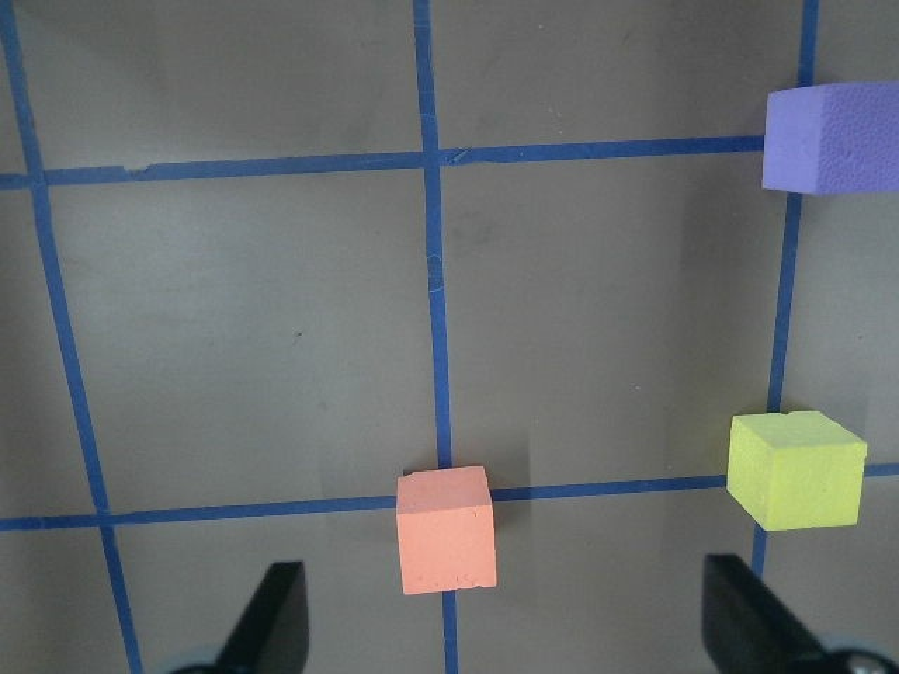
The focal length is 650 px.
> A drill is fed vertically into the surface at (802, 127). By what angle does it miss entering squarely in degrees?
89
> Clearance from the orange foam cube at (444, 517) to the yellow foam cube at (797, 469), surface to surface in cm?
17.0
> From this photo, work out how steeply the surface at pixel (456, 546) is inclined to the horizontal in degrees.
2
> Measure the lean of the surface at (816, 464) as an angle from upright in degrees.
86
